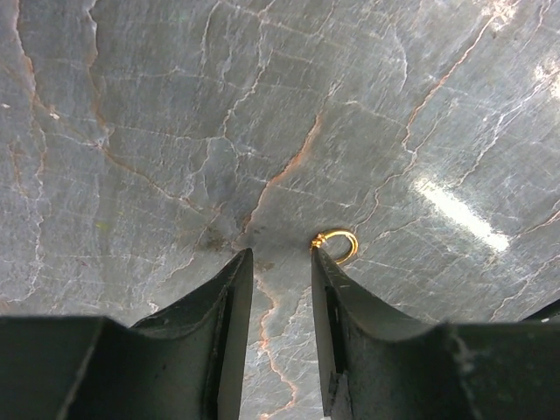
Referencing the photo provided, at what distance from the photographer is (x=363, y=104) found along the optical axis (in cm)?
12.0

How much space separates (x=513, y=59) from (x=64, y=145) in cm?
15.7

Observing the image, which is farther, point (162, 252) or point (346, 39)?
point (162, 252)

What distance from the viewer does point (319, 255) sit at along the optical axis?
0.136 meters

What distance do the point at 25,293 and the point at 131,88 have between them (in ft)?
0.397

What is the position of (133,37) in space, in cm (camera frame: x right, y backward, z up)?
(-4.6, -10.2, 5.2)

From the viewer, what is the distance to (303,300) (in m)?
0.180

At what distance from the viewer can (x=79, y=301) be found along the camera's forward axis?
16.9 centimetres

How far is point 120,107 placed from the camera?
114 millimetres

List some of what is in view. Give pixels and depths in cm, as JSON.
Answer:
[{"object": "grey desk", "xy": [176, 105], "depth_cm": 11.5}]

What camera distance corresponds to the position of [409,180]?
140 millimetres

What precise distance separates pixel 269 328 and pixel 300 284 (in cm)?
3.9

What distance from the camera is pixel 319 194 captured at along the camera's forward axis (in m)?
0.141

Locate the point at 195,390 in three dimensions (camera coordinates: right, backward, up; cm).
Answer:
(-1.6, -6.1, -3.2)

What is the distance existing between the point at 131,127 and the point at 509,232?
0.170 m

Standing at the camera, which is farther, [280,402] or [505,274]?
[280,402]

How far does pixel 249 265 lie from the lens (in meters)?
0.135

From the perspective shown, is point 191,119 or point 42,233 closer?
point 191,119
